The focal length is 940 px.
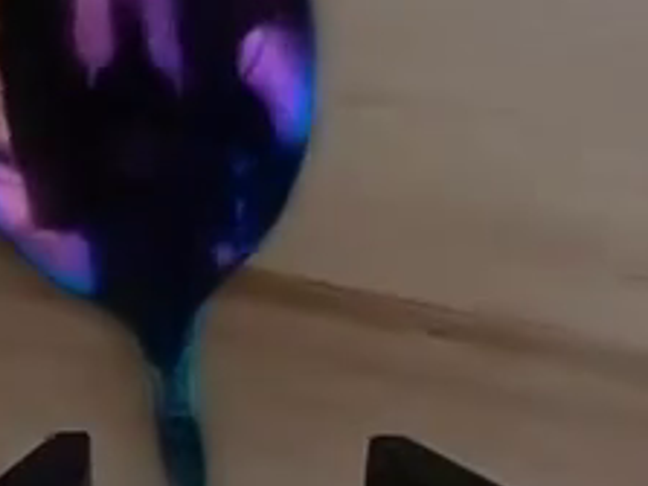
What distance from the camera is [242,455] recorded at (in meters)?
0.128

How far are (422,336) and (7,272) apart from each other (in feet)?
0.184

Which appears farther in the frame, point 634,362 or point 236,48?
point 634,362

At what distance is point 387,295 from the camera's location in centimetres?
12.9

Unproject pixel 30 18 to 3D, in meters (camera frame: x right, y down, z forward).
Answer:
(-0.034, -0.026, 0.105)

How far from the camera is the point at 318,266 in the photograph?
126mm

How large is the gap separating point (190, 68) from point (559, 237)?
0.056 meters

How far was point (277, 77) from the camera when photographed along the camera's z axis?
0.113 m

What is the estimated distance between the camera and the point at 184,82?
0.110 metres

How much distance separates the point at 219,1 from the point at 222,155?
0.017m

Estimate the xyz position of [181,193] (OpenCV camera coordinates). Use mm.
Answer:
(-17, -6, 112)

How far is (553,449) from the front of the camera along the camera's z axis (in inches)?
5.45

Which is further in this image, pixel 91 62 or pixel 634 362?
pixel 634 362

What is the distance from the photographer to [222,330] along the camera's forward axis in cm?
12.4

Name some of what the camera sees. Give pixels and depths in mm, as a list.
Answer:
- rainbow spoon (129, 39): 107 mm

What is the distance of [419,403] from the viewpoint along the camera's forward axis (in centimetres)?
13.2
